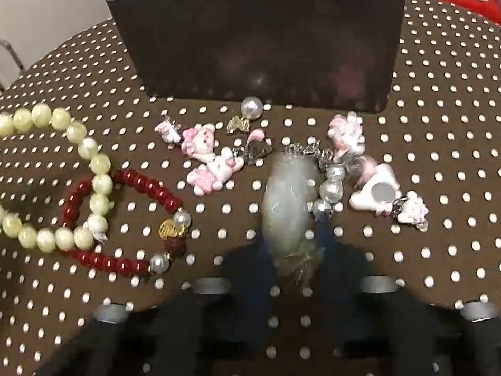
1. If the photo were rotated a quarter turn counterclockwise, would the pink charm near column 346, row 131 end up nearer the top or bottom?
top
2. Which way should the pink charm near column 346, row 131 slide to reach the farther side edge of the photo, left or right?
left
